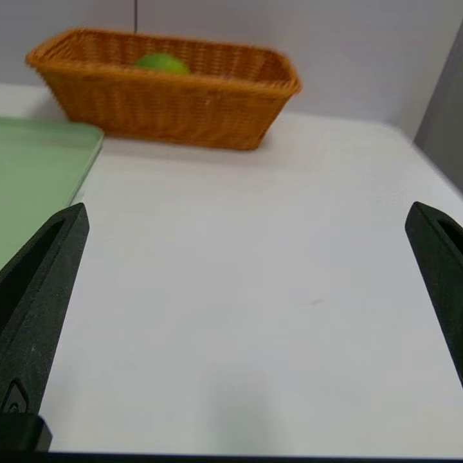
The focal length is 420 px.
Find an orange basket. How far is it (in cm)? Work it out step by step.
Pixel: (213, 107)
Endpoints: (41, 75), (285, 102)
Size in pixels = √((285 - 41)² + (102 - 75)²) = 245 px
Real size ≈ 25.2 cm
Depth = focal length × real size / size in pixels = 420 × 25.2 / 245 = 43.2 cm
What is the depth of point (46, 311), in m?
0.089
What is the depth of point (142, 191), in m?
0.391
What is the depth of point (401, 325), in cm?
28.3
